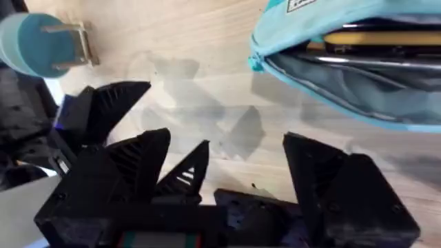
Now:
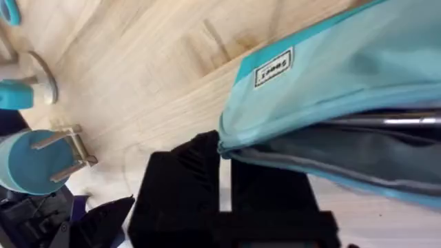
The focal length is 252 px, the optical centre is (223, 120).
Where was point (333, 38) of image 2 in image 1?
out of view
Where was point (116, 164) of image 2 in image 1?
[119, 69]
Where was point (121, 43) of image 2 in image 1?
out of view
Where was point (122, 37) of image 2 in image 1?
out of view
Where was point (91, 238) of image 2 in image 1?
[109, 106]
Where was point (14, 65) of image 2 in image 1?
out of view
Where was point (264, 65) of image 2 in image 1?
out of view
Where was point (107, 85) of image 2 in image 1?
out of view
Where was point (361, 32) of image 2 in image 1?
out of view
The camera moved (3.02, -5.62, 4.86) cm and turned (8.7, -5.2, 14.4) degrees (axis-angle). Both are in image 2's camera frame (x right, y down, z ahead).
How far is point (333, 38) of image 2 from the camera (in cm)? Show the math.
In image 1: out of view, so can't triangulate
Estimated depth ≈ 17.9 cm
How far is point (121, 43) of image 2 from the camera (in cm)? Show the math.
In image 1: out of view, so can't triangulate
Estimated depth ≈ 31.3 cm
